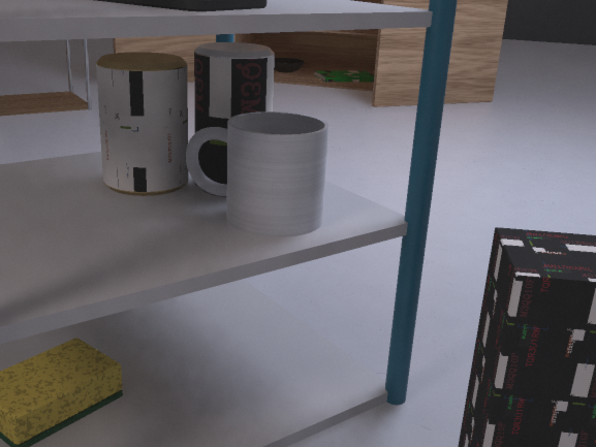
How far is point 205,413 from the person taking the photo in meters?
0.565

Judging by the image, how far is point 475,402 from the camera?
480mm

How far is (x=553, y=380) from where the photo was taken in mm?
417

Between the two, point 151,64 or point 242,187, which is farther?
point 151,64

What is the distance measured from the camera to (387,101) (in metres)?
1.796

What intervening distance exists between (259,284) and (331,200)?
255 millimetres

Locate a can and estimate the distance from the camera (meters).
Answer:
[143,122], 0.549 meters

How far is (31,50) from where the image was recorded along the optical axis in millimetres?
2457

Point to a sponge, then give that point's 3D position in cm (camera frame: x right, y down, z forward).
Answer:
[46,392], at (-19.5, 13.2, 52.7)

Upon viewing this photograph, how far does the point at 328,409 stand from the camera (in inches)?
22.80

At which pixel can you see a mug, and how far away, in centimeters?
(269, 171), 48.8 centimeters

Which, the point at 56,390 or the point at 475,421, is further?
the point at 56,390

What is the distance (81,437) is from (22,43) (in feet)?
7.876

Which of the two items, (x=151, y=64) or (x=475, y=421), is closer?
(x=475, y=421)

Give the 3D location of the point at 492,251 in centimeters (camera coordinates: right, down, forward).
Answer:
(13.2, 1.9, 46.8)

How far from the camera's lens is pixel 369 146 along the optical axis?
1.429m

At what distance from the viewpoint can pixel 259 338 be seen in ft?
2.231

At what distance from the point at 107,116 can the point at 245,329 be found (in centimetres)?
26.0

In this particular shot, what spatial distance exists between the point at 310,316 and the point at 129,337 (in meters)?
0.196

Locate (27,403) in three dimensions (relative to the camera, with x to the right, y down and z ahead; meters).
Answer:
(-0.205, 0.136, 0.514)
